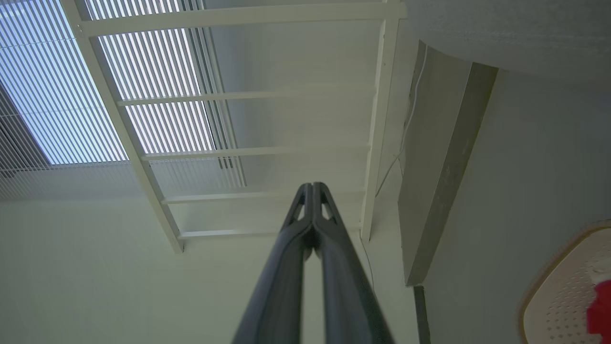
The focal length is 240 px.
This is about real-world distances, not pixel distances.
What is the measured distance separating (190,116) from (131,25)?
30.2cm

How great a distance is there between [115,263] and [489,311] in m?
1.48

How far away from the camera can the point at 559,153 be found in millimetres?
424

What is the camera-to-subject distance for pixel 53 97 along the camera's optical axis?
980mm

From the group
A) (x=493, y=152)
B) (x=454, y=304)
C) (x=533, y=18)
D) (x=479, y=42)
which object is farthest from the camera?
(x=454, y=304)

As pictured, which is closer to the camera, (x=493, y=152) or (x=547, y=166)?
(x=547, y=166)

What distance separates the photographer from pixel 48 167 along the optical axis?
46.43 inches

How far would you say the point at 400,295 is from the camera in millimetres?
1004

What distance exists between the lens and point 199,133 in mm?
864

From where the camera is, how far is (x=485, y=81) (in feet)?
1.86

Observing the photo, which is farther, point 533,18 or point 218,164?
point 218,164

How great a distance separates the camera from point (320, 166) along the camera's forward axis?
1125mm

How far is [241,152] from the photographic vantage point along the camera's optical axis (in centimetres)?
82.2

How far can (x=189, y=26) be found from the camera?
624 millimetres

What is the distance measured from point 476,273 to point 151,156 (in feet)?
3.72

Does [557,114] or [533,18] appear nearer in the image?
[533,18]

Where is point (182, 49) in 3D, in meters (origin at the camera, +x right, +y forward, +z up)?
(-0.388, 0.725, 0.385)

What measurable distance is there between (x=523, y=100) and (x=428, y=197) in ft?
1.28

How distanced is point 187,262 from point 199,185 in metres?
0.36

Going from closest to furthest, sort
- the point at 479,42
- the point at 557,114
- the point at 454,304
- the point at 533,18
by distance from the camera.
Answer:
the point at 533,18 < the point at 479,42 < the point at 557,114 < the point at 454,304

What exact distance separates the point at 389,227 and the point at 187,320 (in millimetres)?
975

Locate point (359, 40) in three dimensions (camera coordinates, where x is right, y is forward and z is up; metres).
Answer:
(0.205, 0.855, 0.485)

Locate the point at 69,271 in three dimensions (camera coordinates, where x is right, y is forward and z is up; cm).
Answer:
(-112.8, 105.7, -48.1)
